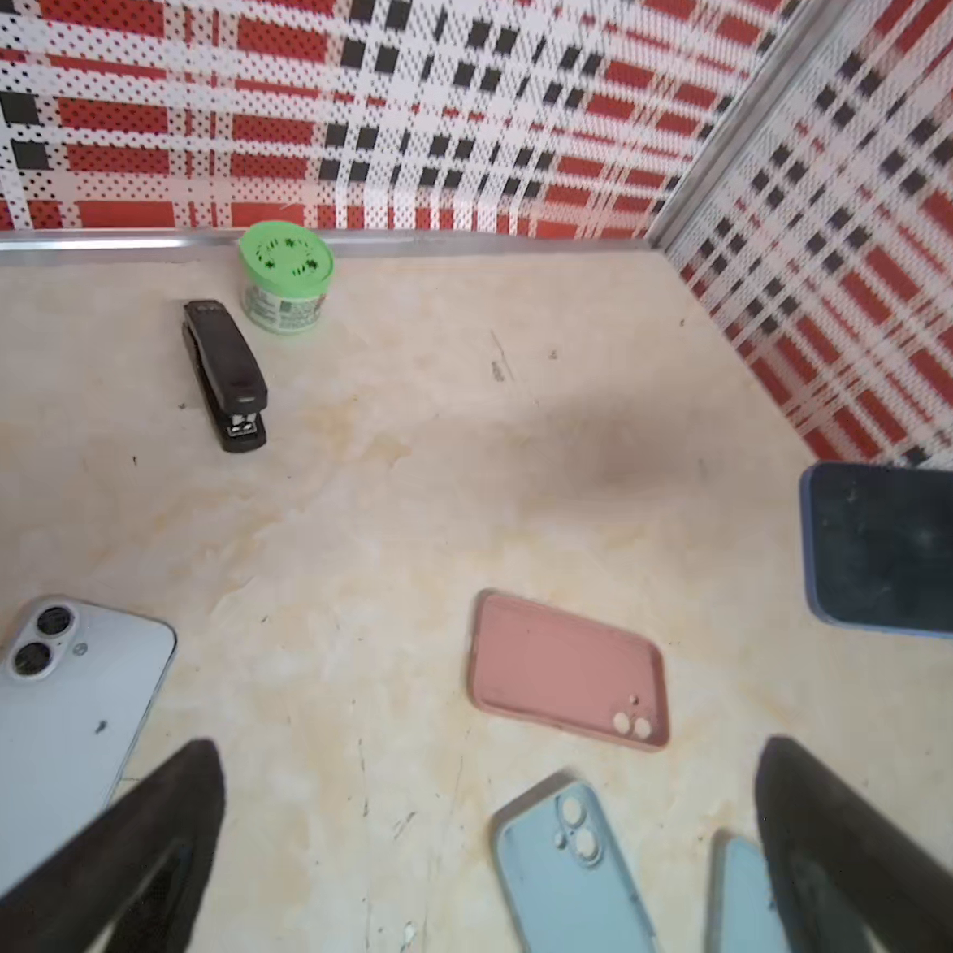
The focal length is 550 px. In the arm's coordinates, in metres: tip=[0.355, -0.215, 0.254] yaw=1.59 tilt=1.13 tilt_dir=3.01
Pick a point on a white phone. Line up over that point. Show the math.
White phone: at (36, 738)
Spot straight below the gripper: (330, 859)
Offset right in the picture ≈ -0.144 m
Offset up in the picture ≈ 0.042 m
Picture right, in the arm's axes = (cos(yaw), sin(yaw)) = (cos(1.59), sin(1.59)) = (-0.019, 1.000)
Picture up, in the arm's axes = (-sin(yaw), cos(yaw)) = (-1.000, -0.019)
Move = offset right × picture right + offset up × picture up = -0.144 × (-0.019, 1.000) + 0.042 × (-1.000, -0.019) = (-0.039, -0.145) m
Goal = tip + move = (0.355, -0.215) + (-0.039, -0.145) = (0.316, -0.360) m
Length of the move = √((-0.039)² + (-0.145)²) = 0.150 m
Lined up to begin with (within 0.02 m)? 0.150 ≥ 0.02, so no
